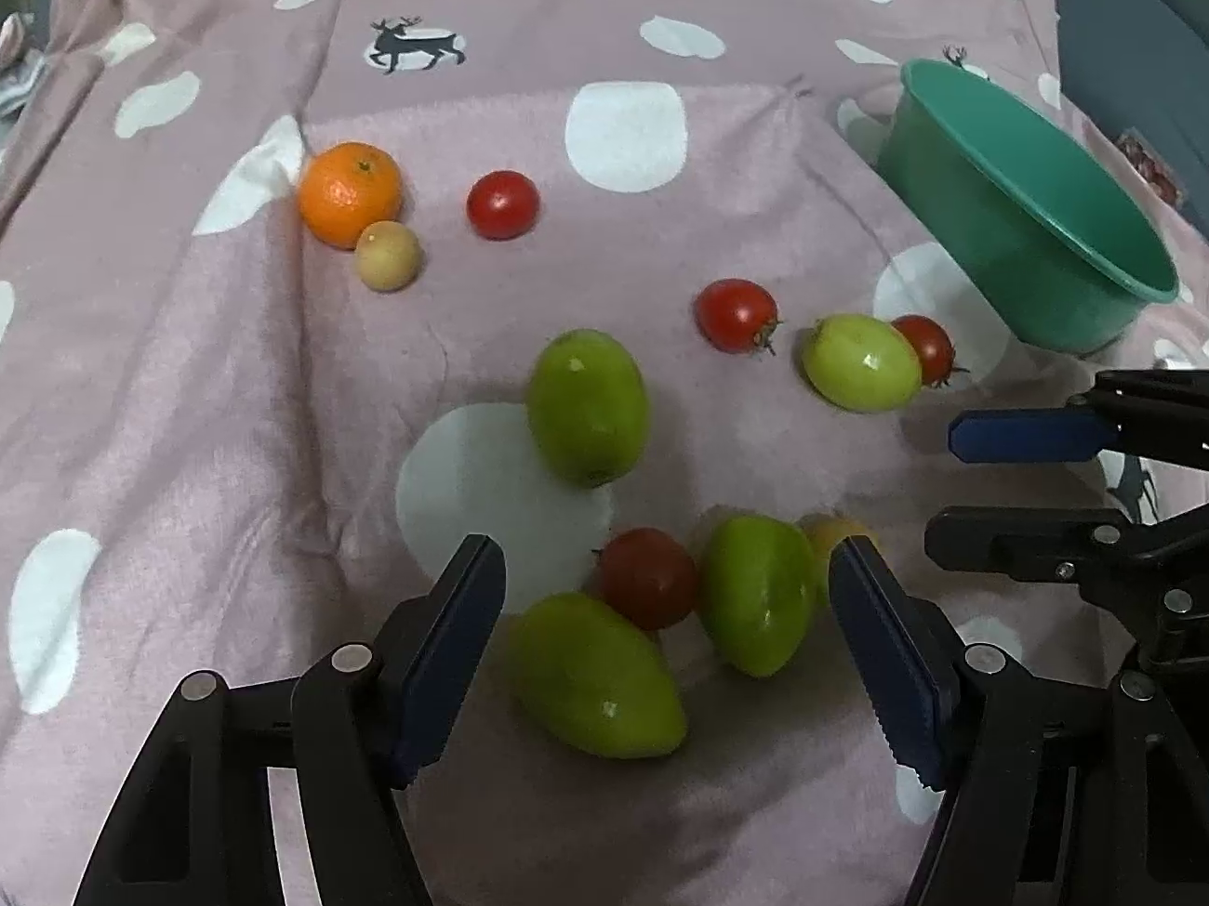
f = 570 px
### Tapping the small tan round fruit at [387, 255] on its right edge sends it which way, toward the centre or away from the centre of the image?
away from the centre

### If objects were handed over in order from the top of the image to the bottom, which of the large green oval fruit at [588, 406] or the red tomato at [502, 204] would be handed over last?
the large green oval fruit

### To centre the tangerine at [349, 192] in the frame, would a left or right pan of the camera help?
left

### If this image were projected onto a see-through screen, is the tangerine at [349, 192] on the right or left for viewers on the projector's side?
left

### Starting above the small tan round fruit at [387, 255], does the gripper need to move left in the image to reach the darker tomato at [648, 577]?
no

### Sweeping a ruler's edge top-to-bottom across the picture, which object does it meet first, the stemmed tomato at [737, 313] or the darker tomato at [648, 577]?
the stemmed tomato

